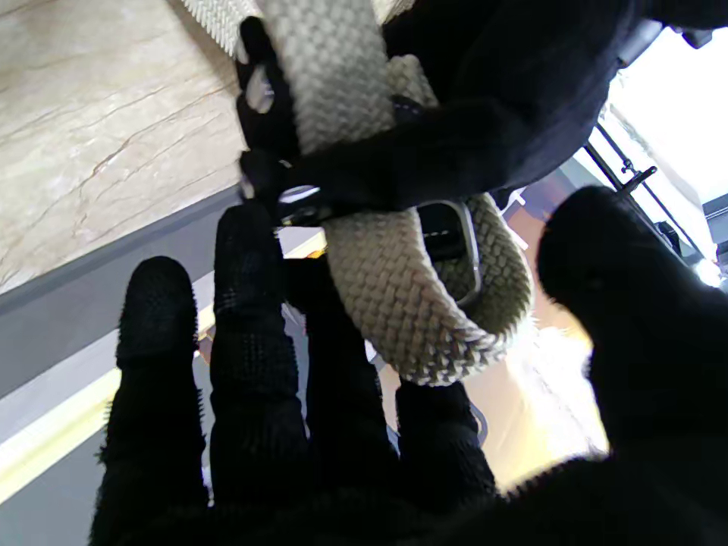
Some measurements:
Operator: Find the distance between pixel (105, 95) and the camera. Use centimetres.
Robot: about 24.1 cm
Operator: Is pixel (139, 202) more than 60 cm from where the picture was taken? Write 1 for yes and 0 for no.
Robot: 0
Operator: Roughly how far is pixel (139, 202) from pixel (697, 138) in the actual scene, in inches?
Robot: about 128.9 in
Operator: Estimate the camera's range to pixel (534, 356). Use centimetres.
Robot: about 63.8 cm
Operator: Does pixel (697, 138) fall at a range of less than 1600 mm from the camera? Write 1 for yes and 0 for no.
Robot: 0
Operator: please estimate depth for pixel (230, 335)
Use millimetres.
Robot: about 97 mm
